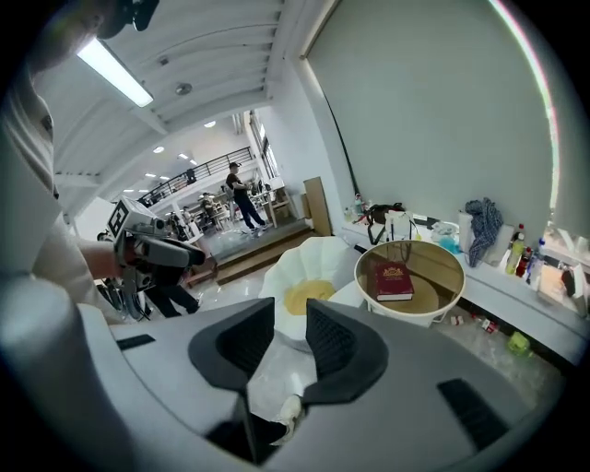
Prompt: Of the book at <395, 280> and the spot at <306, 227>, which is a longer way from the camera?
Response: the spot at <306, 227>

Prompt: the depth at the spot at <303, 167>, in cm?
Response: 229.4 cm

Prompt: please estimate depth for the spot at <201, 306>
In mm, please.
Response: 1624 mm

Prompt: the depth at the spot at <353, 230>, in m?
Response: 1.632 m

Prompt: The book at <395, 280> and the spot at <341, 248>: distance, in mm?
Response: 572 mm

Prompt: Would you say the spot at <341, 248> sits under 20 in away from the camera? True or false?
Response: false

